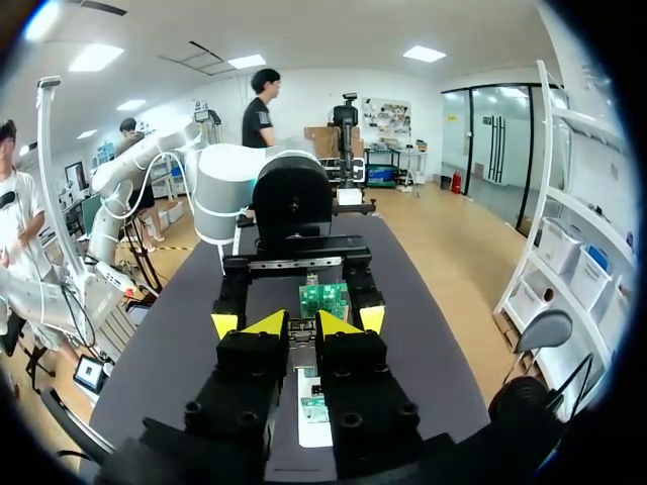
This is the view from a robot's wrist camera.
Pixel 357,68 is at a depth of 3.2 m.
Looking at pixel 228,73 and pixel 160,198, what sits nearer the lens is pixel 228,73.
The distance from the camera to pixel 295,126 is 3.8 m.
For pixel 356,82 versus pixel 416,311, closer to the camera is pixel 416,311.
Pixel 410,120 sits 3.6 m from the camera.
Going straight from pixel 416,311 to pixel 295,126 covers 4.1 m.
